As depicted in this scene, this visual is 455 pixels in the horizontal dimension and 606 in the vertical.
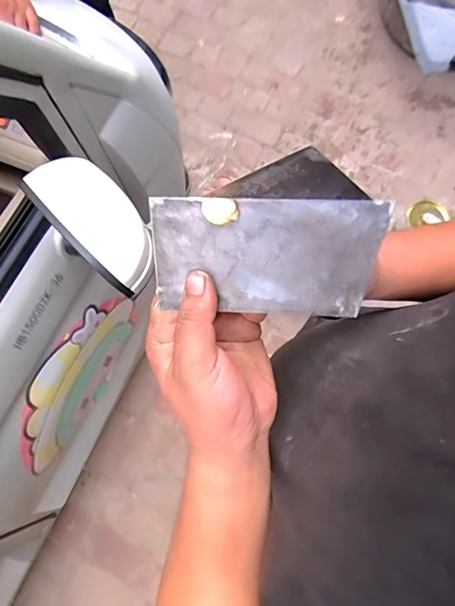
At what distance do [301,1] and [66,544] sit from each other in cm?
229.9

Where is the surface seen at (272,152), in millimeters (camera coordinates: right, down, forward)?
(186, -624, 1728)

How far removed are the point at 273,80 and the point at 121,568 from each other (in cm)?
197.1

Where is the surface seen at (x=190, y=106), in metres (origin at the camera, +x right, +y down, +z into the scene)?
(-0.148, -0.794, 1.686)

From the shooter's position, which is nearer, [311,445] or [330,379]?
[311,445]

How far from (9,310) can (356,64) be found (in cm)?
166.4

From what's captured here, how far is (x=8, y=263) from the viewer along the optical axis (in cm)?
56.3

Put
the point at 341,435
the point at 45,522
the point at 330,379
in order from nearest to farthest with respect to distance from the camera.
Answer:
the point at 341,435 < the point at 330,379 < the point at 45,522

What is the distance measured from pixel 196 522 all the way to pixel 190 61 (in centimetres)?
179.8

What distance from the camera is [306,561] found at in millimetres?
233

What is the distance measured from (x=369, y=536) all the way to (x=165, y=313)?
17.2 cm

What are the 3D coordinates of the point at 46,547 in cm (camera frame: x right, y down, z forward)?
(-56.3, 76.0, 129.7)

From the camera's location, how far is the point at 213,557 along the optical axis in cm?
29.0

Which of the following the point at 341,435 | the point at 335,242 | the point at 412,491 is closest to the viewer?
the point at 412,491

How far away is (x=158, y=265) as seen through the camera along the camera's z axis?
26.5cm

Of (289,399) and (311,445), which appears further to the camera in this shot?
(289,399)

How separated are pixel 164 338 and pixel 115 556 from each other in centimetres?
137.0

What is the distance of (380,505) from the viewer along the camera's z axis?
221 mm

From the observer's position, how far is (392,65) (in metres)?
1.721

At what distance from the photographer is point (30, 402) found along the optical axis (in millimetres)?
694

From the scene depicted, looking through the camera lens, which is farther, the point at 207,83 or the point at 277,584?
the point at 207,83

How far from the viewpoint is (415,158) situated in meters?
1.652

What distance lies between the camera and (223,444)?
10.53 inches
